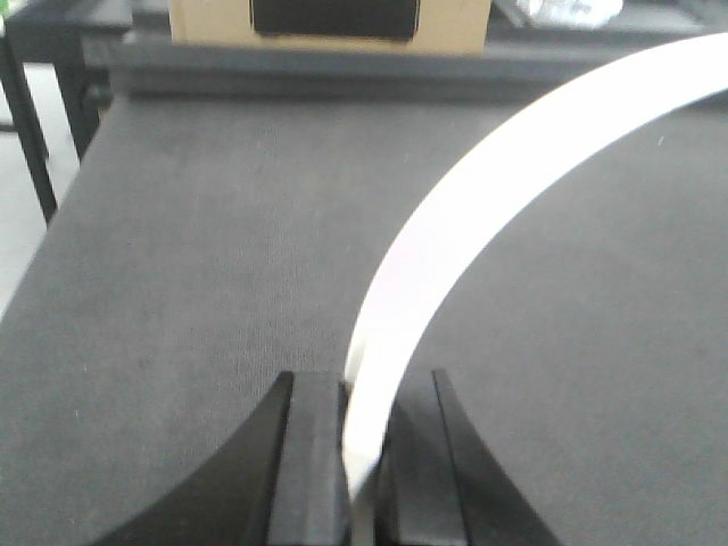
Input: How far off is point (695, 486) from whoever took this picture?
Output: Approx. 40.2 cm
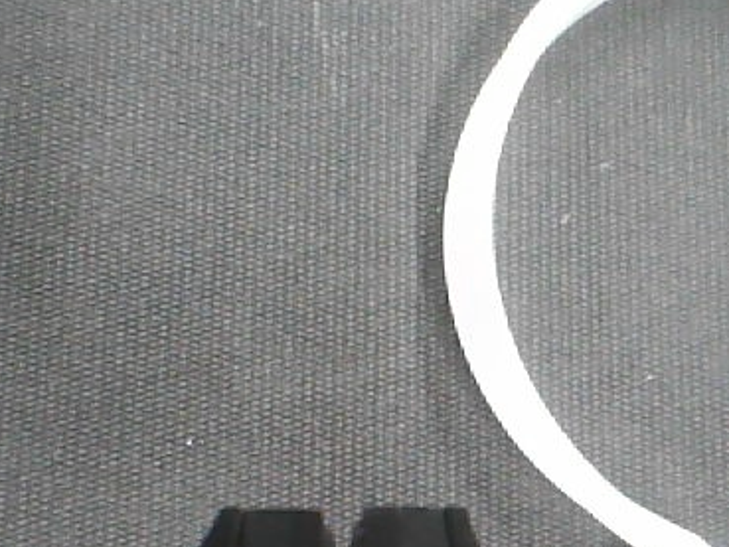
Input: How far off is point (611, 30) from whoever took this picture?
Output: Approx. 23.7 cm
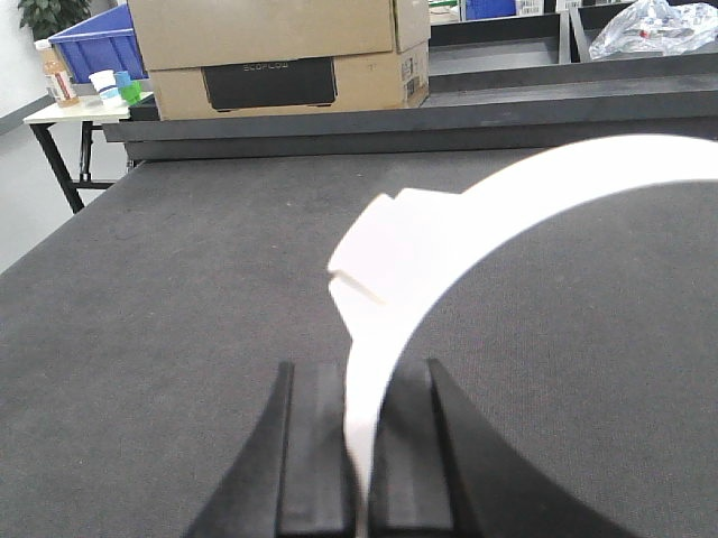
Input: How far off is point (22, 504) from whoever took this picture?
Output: Approx. 45.8 cm
